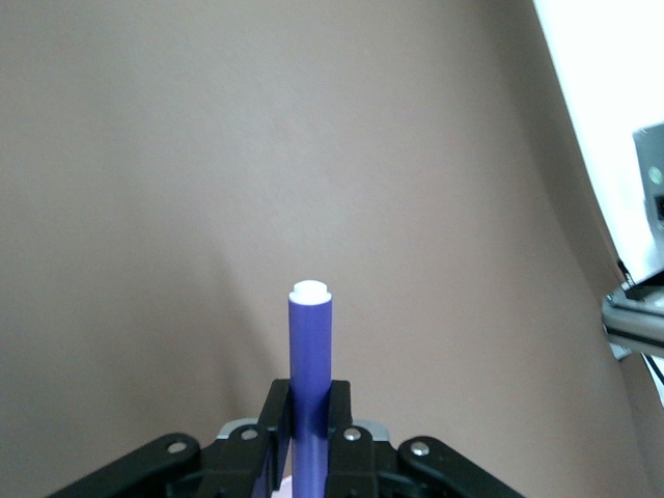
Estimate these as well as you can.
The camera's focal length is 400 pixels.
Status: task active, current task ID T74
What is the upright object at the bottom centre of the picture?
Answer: It is a purple marker or pen with a white end.
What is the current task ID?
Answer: T74
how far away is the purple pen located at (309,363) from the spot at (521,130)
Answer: 37 cm.
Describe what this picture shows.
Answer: A black robot gripper holds a purple marker with a white end upright in front of a plain beige-grey surface, with some grey equipment at the right edge.
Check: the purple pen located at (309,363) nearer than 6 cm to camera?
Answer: No.
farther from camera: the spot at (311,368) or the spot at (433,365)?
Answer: The spot at (433,365).
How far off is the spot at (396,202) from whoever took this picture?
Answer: 38 cm.
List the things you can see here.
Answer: purple marker, black gripper fingers, plain beige-grey surface, grey equipment
